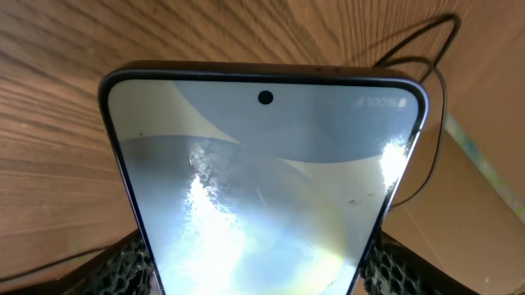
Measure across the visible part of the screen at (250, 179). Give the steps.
Actual size ≈ 7.7 cm
Edges: (122, 176), (399, 184)
Size in the image = √((399 − 122)² + (184 − 176)²) = 277 px
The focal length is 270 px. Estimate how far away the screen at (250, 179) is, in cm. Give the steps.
Distance = focal length × actual size ÷ size in the image = 270 × 7.7 ÷ 277 = 7.5 cm
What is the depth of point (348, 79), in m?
0.06
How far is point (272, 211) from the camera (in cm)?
8.1
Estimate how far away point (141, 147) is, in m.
0.07
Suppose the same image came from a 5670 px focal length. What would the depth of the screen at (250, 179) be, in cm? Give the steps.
Distance = focal length × actual size ÷ size in the image = 5670 × 7.7 ÷ 277 = 157.6 cm
